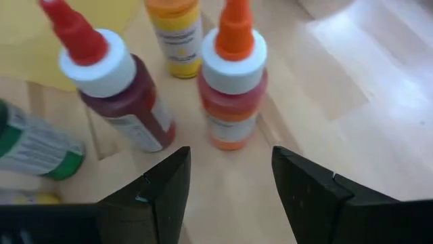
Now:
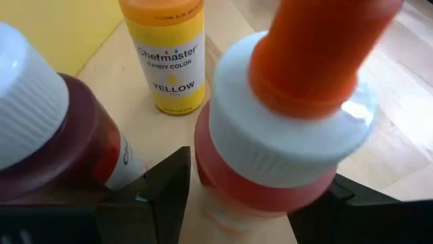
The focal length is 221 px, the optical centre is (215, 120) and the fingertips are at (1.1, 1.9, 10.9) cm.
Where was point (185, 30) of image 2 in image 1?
[187, 19]
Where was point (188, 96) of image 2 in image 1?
[192, 63]
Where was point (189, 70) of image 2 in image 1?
[192, 45]
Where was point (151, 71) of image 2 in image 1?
[167, 47]
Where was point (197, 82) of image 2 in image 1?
[197, 53]
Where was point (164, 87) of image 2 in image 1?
[176, 57]
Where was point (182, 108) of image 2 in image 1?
[188, 72]
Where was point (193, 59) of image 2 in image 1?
[194, 37]
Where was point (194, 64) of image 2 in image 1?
[194, 41]
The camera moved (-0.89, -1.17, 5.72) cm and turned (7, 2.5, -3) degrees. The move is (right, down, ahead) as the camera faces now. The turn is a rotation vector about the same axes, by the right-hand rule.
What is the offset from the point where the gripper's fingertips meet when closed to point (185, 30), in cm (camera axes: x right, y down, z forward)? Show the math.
Match in image 1: (187, 19)
Lens distortion: small
Corrected for the turn = (187, 19) rotated by (-7, -2.5, 3) degrees = (183, 48)
Shift in y = 48 - 30 = 18 px
Pixels from centre = 48 - 120 = -72 px
Depth = (focal length * move down - pixels from centre * move ahead) / shift = (221 * (-1.17) - (-72) * 5.72) / 18 = (-258.57 - (-411.84)) / 18 = 153.27 / 18 = 8.5 cm
Right of the camera = (x - centre x) * depth / focal length = (185 - 215) * 8.5 / 221 = -1.2 cm
Down from the camera = (y - centre y) * depth / focal length = (30 - 120) * 8.5 / 221 = -3.5 cm
From the fingertips = (right, down, depth) - fingertips = (-1.2, -3.5, 8.5) - (1.1, 1.9, 10.9) = (-2.3, -5.4, -2.4) cm
If I closed now, would that point be between the fingertips? no
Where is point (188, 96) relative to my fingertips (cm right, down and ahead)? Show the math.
Match in image 1: (192, 63)
Lens distortion: small
Corrected for the turn = (192, 63) rotated by (-7, -2.5, 3) degrees = (185, 89)
Shift in y = 89 - 96 = -7 px, too small to triangulate
Depth: about 12.9 cm
Right of the camera = (x - centre x) * depth / focal length = (188 - 215) * 12.9 / 221 = -1.6 cm
Down from the camera = (y - centre y) * depth / focal length = (96 - 120) * 12.9 / 221 = -1.4 cm
From the fingertips = (right, down, depth) - fingertips = (-1.6, -1.4, 12.9) - (1.1, 1.9, 10.9) = (-2.7, -3.3, 2.0) cm
If I closed now, would that point be between the fingertips? no
